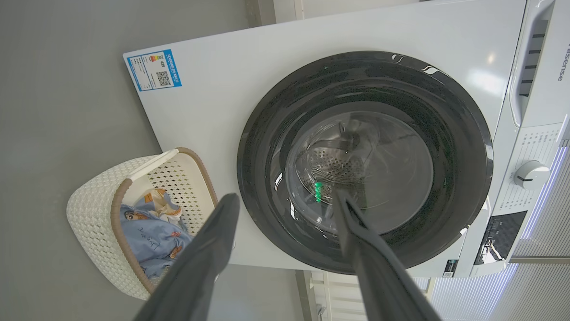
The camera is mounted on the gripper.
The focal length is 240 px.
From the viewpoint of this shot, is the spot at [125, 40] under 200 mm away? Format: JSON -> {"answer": false}
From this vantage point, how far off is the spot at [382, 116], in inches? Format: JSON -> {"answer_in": 16.6}
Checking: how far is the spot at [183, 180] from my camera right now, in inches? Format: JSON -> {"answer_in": 21.5}
